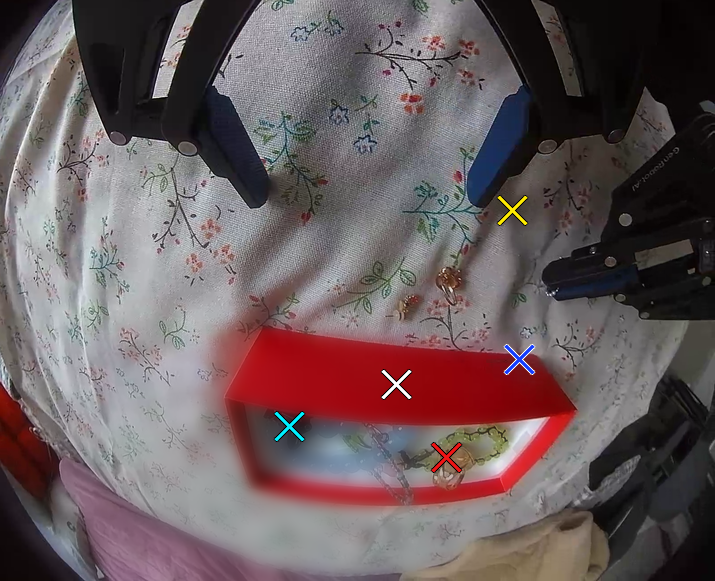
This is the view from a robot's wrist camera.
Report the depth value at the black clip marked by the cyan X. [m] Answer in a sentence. The black clip marked by the cyan X sits about 0.106 metres away.
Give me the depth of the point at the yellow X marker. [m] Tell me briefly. Estimated at 0.126 metres.
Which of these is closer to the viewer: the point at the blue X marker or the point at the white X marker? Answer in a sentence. I'd say the point at the white X marker.
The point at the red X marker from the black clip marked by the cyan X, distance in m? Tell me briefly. Around 0.098 metres.
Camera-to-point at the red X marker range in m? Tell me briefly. Roughly 0.136 metres from the viewpoint.
